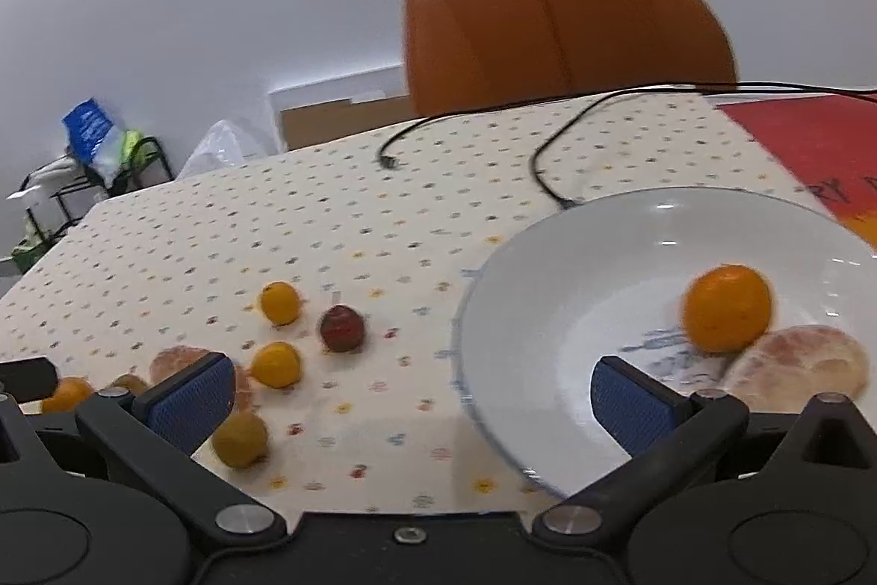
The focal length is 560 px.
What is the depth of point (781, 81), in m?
1.113
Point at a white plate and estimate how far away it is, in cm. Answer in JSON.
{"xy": [595, 279], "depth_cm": 27.7}
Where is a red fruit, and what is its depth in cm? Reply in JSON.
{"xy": [342, 330], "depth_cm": 28.7}
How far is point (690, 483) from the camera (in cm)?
6.6
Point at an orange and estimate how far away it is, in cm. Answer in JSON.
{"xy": [728, 303], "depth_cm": 20.6}
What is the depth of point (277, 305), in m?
0.321
